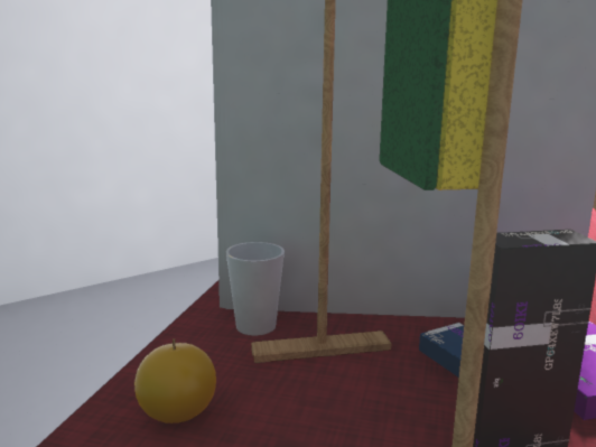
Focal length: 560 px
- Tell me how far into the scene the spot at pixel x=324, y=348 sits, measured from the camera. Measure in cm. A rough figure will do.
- The range from the camera to the spot at pixel x=324, y=348 is 64 cm.
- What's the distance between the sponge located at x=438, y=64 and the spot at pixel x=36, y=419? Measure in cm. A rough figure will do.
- The spot at pixel x=36, y=419 lies at a distance from the sponge located at x=438, y=64 of about 215 cm.
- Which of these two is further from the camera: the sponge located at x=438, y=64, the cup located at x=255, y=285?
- Comparing how far the sponge located at x=438, y=64 and the cup located at x=255, y=285 are from the camera, the farther is the cup.
